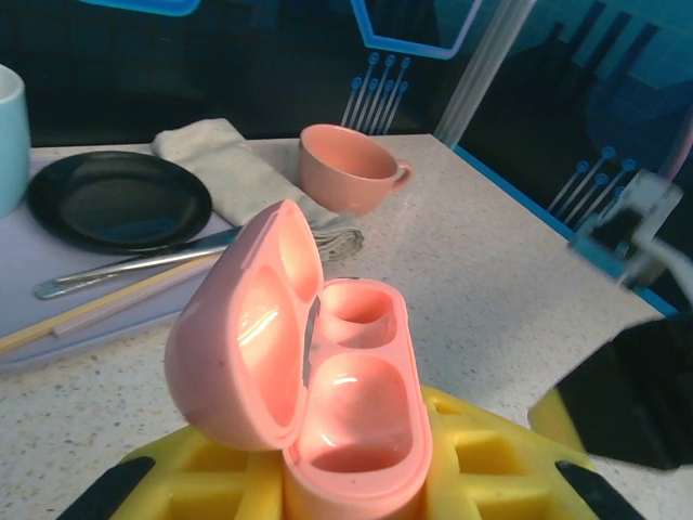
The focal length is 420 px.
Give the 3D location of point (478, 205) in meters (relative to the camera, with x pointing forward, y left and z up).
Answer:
(0.665, -0.208, 0.085)

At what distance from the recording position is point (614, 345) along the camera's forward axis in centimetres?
20.1

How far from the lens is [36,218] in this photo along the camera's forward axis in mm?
330

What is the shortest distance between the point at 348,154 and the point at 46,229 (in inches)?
12.81

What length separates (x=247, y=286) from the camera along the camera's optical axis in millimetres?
60

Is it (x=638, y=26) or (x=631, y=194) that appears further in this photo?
(x=638, y=26)

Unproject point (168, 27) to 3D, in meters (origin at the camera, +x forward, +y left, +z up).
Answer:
(0.430, 0.184, 0.239)

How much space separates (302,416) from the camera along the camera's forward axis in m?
0.06

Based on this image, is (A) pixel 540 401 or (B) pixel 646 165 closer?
(A) pixel 540 401

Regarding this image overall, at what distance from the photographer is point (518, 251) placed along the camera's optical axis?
59.6 centimetres

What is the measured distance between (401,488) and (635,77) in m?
0.77

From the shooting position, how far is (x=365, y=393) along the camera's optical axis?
7.2 centimetres

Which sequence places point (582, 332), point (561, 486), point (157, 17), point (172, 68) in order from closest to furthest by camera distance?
point (561, 486)
point (157, 17)
point (172, 68)
point (582, 332)

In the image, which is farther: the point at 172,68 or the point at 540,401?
the point at 172,68

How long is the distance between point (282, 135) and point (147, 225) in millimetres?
298

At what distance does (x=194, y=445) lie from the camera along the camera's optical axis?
0.07 metres

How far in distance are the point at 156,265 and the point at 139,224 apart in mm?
55

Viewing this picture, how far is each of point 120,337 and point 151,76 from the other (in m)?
0.30

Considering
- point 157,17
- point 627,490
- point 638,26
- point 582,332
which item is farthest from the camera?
point 638,26

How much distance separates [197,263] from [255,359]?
0.32 m

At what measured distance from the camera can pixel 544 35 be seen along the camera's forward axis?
0.70 metres

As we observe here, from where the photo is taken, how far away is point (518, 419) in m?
0.37

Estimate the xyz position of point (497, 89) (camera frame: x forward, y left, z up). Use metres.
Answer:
(0.781, -0.282, 0.317)
